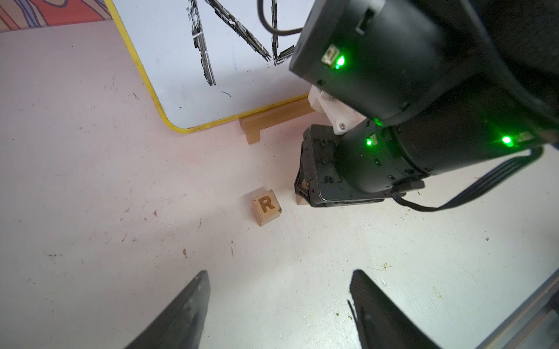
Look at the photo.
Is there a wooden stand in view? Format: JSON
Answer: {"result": true}
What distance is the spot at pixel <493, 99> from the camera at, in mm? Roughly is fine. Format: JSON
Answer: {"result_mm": 85}
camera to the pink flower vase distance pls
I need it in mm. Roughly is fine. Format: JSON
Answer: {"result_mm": null}
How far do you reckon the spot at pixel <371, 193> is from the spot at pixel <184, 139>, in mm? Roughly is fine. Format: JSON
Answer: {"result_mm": 267}
